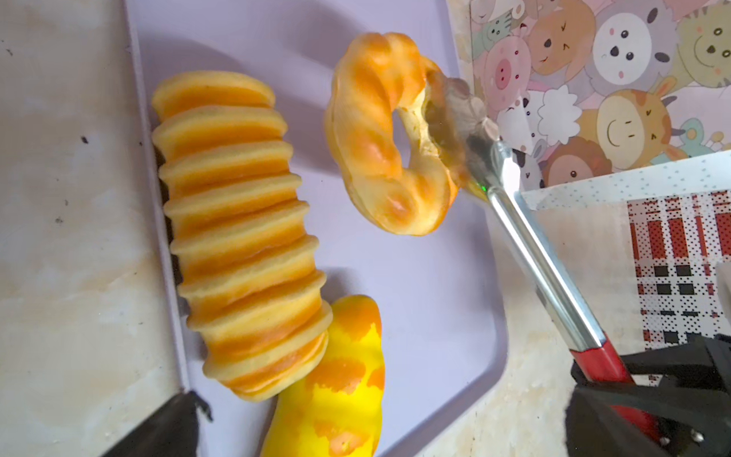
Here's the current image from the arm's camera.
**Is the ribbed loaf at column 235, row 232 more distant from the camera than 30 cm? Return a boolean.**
False

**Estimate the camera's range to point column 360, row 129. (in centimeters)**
18.2 cm.

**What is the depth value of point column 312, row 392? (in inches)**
8.0 in.

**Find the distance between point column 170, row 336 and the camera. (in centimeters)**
19.1 cm.

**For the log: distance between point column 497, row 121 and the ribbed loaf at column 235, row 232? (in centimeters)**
28.3 cm.

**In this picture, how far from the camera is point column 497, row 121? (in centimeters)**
36.2 cm.

